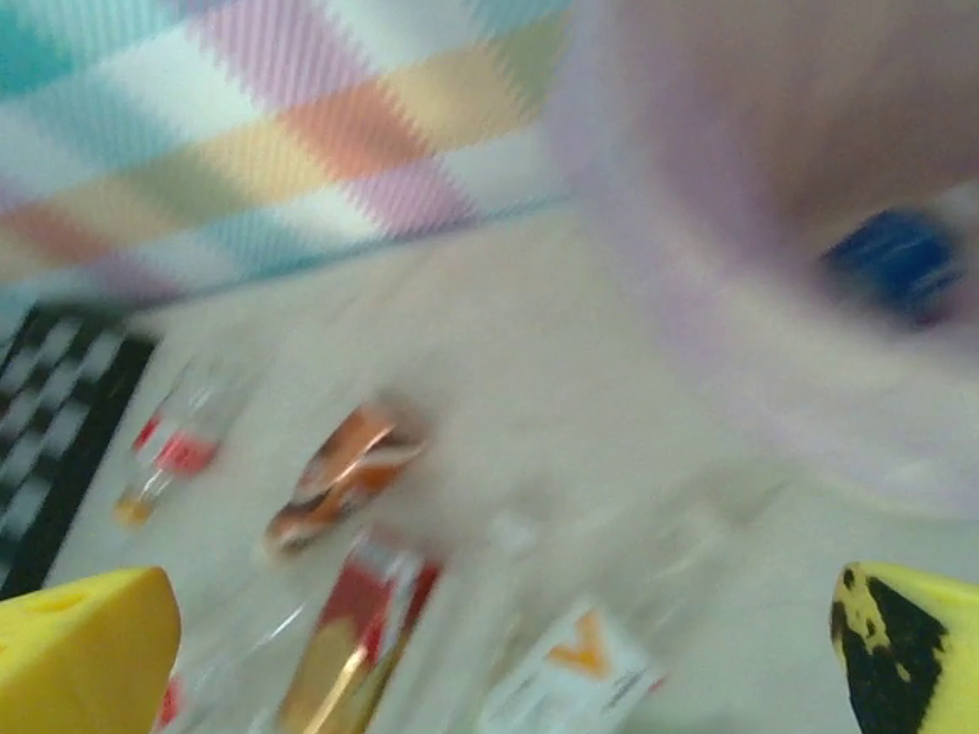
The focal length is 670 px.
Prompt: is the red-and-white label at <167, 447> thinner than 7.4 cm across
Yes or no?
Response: Yes

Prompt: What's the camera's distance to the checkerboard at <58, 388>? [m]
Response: Approximately 0.677 m

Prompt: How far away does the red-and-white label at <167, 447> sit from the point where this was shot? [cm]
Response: Approximately 56.5 cm

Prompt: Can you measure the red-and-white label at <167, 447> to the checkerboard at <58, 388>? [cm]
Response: Approximately 20.7 cm

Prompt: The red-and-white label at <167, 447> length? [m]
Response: Approximately 0.063 m

